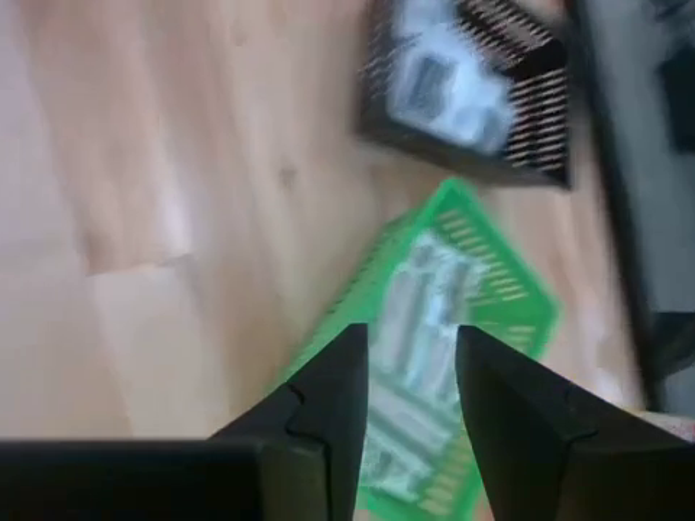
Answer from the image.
From the camera's viewpoint, is the packets located at 420,313 closer in than point 569,217?
Yep.

From the camera's viewpoint, is point 497,262 closer in than point 96,361?
Nope.

Work out how far the packets located at 420,313 is from point 268,229. Answer in inches.
Somewhere around 3.6 inches.

What depth would a depth sensor at the camera report for point 381,264 (inches)?
Approximately 9.4 inches.

dist point 569,217 to point 497,262 (inches)?
It's about 5.8 inches.

